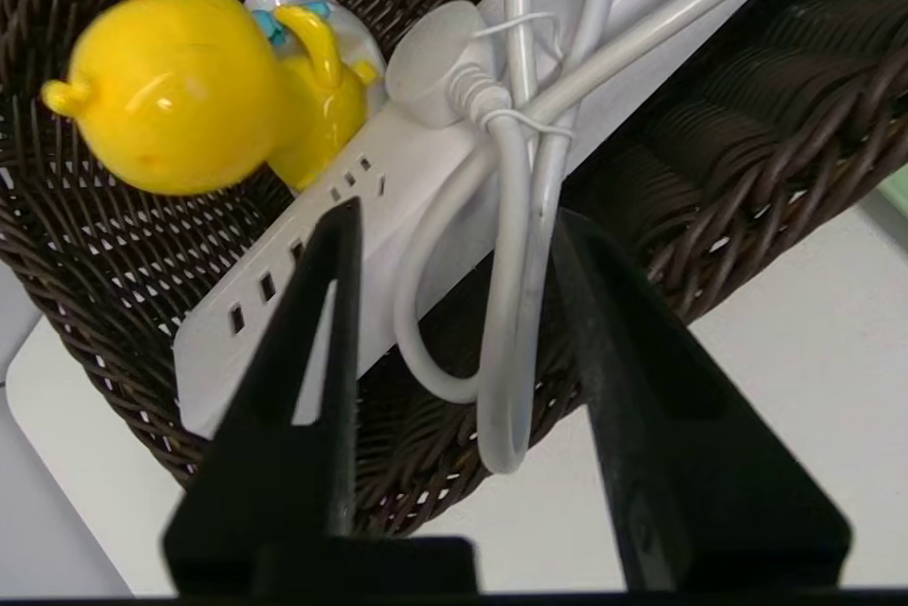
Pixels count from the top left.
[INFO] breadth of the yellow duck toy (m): 0.072
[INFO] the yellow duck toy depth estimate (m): 0.157
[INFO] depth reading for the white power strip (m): 0.167
